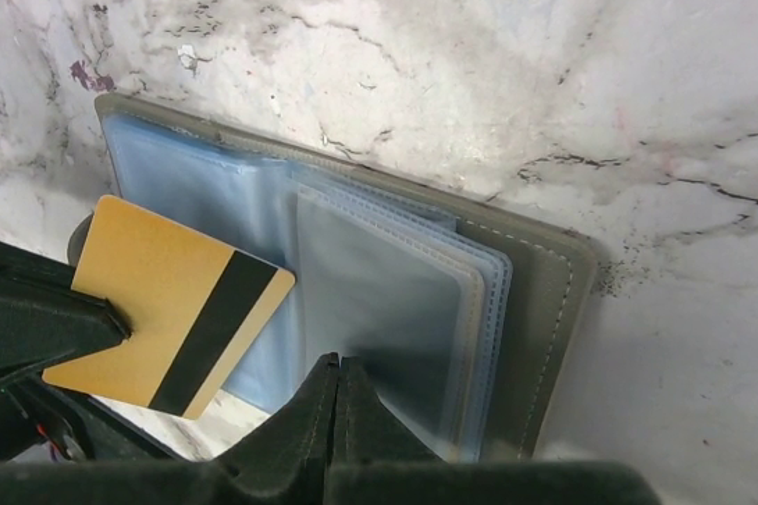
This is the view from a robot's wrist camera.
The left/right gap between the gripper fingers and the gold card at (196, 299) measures 4 centimetres left.
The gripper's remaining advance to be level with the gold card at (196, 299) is 2 centimetres.
